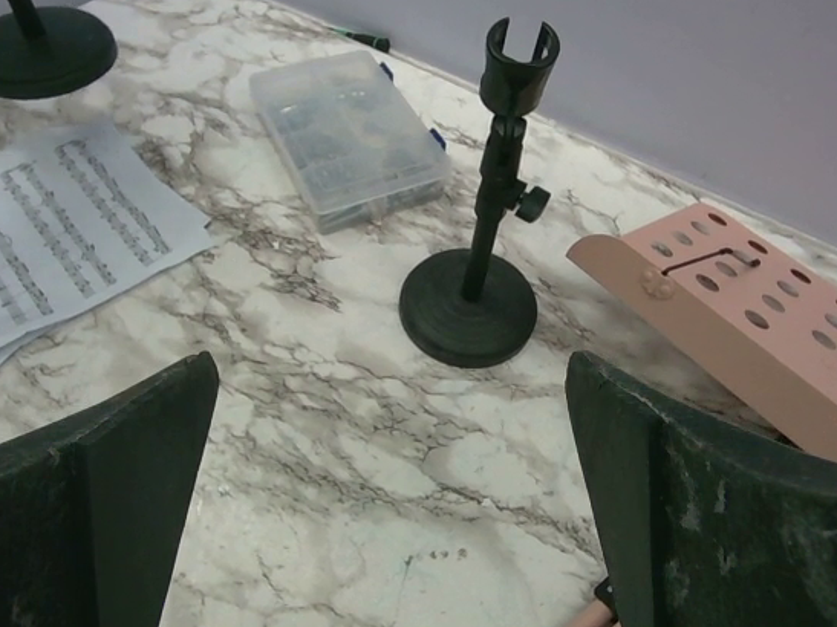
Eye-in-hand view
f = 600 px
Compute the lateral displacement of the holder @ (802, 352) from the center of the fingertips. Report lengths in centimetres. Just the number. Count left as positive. -28.7
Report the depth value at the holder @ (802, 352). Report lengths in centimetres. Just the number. 42.6
